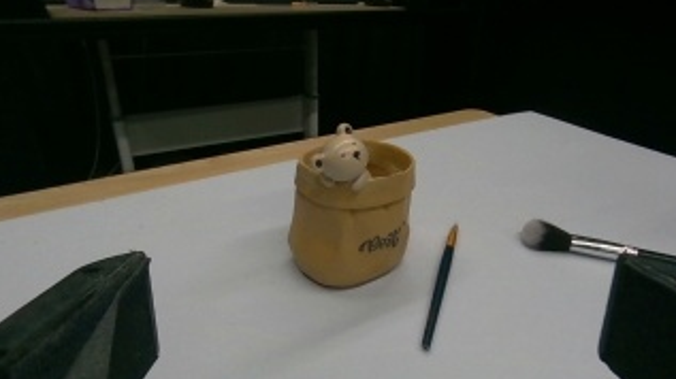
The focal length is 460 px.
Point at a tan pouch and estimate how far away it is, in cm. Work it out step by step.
Location: (350, 222)
Edge pixels: (296, 207), (408, 220)
Apparent span = sqrt((408 - 296)^2 + (220 - 207)^2) = 113 px
True span: about 7.5 cm
Depth = focal length * true span / apparent span = 460 * 7.5 / 113 = 30.5 cm
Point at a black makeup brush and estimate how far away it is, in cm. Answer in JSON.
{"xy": [544, 237], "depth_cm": 35.4}
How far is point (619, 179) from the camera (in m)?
0.483
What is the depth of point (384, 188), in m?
0.284
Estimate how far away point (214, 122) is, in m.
1.740
